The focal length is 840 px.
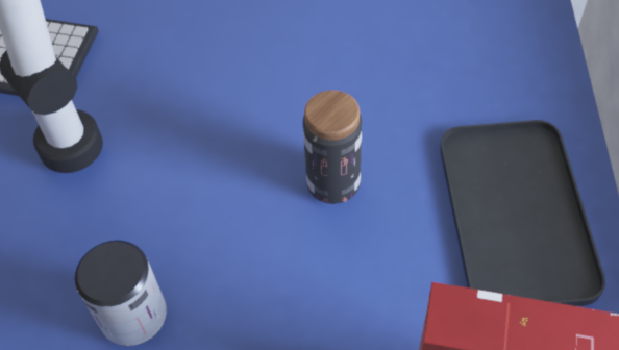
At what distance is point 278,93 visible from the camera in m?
1.104

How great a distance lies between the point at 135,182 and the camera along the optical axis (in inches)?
40.75

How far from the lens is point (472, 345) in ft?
2.290

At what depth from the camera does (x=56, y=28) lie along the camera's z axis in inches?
45.61

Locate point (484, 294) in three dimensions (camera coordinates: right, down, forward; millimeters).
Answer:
(151, 103, 723)

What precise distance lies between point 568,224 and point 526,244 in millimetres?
58

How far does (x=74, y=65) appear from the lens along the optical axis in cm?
112.5

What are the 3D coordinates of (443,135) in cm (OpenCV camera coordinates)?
(16.7, -4.9, 104.0)

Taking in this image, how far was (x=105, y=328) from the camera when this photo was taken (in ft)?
2.903

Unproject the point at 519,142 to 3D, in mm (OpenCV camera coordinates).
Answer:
(263, -41, 1044)

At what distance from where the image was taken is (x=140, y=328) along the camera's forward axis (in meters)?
0.888

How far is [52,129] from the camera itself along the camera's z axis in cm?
99.3

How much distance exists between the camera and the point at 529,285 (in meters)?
0.937

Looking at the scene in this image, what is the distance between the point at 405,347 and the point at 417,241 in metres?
0.131
